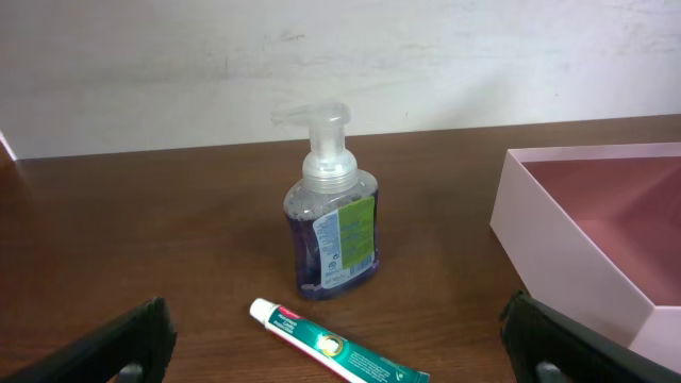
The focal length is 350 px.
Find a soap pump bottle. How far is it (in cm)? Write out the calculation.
Position in the image: (332, 198)
Endpoints: (284, 207), (376, 193)
Size in pixels = sqrt((376 - 284)**2 + (207 - 193)**2) = 93 px
Actual size ~ 7.2 cm
Depth = focal length * actual size / size in pixels = 350 * 7.2 / 93 = 27.1 cm
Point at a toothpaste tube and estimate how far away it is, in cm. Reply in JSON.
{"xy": [353, 362], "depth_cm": 24.0}
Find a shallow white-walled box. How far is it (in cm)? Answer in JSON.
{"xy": [587, 213], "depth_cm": 37.1}
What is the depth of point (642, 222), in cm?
36.7
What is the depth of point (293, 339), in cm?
26.0
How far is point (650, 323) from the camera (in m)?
0.18
